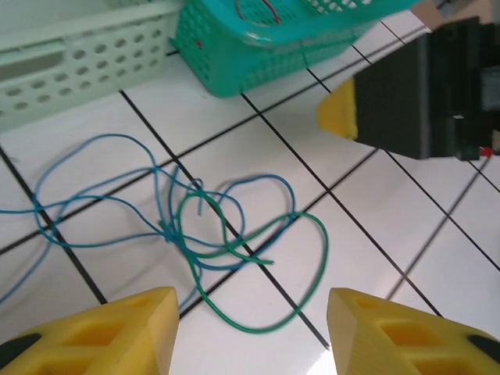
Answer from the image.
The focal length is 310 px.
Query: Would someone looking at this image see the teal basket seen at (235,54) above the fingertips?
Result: Yes.
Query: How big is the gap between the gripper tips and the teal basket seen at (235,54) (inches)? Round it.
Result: The teal basket seen at (235,54) lies roughly 7in from the fingertips.
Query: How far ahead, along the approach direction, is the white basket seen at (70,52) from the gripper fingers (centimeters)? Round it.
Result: The approach-axis offset between the TCP and the white basket seen at (70,52) is 14cm.
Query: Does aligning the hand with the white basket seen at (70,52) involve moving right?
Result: no
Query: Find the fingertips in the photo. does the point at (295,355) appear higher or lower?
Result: The point at (295,355) is lower in the photo.
